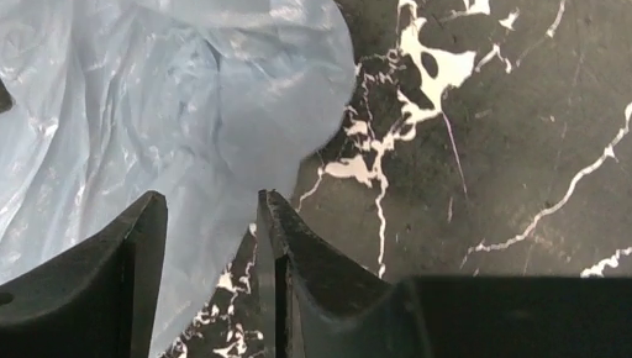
**The point at (79, 296) and the point at (111, 182): which one is nearer to the camera?**
The point at (79, 296)

**Please tell me the depth of the point at (303, 94) as seen from the camera. Measure in cm.**
19.1cm

**What's the distance from my viewpoint to the point at (166, 109)? Measure in cm.**
18.6cm

**From this vantage point, how far off is the point at (494, 108)? Measure in cm.**
19.8cm

**Say which is more distant from the camera: the point at (154, 59) or the point at (454, 258).**
The point at (454, 258)

**What is the direct line distance between the point at (494, 108) and the point at (454, 258)? Measure in cm.**
6.0cm

**Distance between the point at (166, 109) and the point at (79, 296) please
Measure in cm.**
12.2cm

